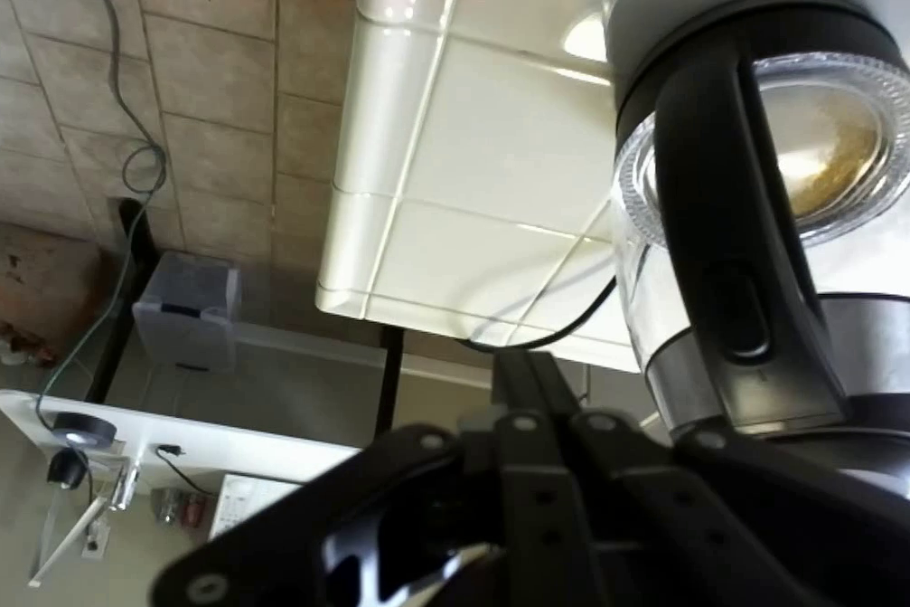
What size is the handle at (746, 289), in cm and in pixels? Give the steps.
Real size ≈ 15.0 cm
Edge pixels: (684, 64), (785, 428)
Size in the image = √((785 - 684)² + (428 - 64)²) = 378 px
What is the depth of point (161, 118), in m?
1.790
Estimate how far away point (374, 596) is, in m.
0.109
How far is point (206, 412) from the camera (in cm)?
253.0
